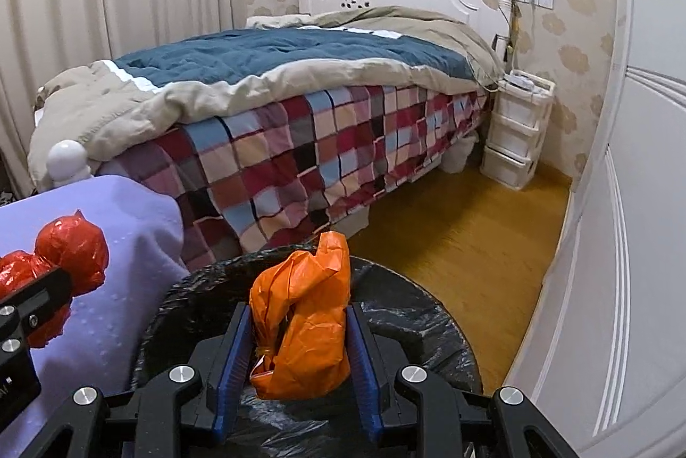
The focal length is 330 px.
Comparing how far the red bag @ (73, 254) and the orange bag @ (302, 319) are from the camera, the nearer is the orange bag.
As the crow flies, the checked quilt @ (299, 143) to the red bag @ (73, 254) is 57.6 cm.
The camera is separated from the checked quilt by 66.6 cm.
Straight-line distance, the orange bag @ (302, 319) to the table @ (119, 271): 19.2 cm.
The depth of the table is 23.5 cm.
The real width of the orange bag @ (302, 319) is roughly 3.3 cm.
